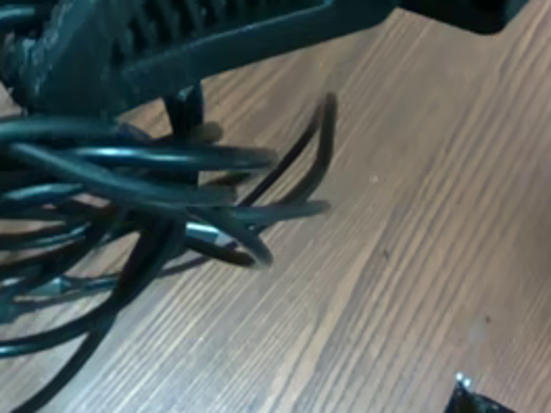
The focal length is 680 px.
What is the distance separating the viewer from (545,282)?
20.43 inches

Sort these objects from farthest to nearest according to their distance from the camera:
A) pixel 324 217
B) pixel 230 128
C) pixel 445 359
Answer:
1. pixel 445 359
2. pixel 324 217
3. pixel 230 128

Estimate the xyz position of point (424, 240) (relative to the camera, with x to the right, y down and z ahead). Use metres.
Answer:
(0.093, 0.022, 0.473)

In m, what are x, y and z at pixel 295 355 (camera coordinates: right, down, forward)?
(0.009, 0.087, 0.414)

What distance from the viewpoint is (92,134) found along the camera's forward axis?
0.11m

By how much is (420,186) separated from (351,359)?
0.12m

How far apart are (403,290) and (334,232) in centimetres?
6.0

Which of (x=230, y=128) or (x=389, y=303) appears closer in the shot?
(x=230, y=128)

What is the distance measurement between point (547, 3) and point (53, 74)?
534mm

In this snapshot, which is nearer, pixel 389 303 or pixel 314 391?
pixel 314 391

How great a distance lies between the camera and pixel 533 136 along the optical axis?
0.54m

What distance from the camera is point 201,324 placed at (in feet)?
1.27

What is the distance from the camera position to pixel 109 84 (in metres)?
0.11

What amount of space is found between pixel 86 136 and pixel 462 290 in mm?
407

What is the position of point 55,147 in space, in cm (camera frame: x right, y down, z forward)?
(-3.6, -1.0, 10.6)

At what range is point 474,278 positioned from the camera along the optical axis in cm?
48.9

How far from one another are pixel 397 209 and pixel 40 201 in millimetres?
375

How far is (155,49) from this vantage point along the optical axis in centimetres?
11.4

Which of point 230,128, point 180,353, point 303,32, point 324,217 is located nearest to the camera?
point 303,32

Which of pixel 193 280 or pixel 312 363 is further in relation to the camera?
pixel 312 363

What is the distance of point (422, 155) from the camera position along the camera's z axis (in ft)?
1.58

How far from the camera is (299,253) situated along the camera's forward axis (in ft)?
1.40

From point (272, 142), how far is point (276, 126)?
0.01 meters
